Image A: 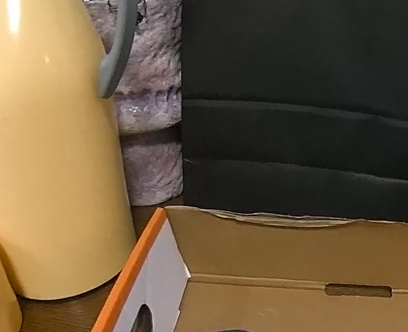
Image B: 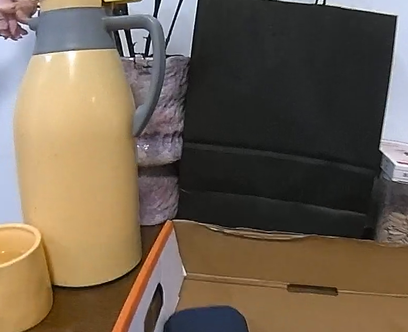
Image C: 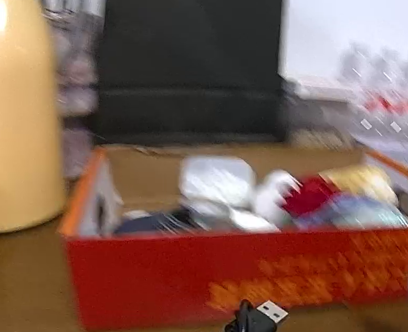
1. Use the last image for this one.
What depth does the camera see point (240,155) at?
45 cm
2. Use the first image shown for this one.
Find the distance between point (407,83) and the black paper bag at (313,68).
9 cm
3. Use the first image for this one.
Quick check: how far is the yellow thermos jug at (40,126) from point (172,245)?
14 cm
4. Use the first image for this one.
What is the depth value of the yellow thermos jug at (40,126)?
26 cm
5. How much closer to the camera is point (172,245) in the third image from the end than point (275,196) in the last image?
6 cm
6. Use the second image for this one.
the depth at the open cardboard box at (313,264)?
40 cm
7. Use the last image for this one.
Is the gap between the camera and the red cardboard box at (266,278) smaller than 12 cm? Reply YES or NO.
NO
